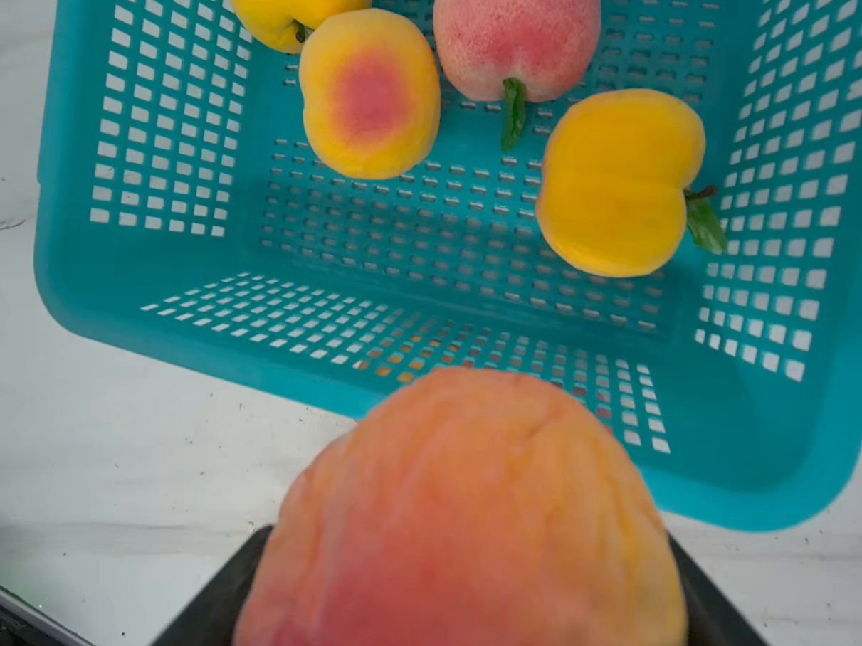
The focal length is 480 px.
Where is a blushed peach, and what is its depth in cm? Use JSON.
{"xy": [462, 556], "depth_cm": 6.2}
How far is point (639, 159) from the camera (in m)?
0.198
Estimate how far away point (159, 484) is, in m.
0.343
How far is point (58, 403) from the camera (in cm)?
36.5
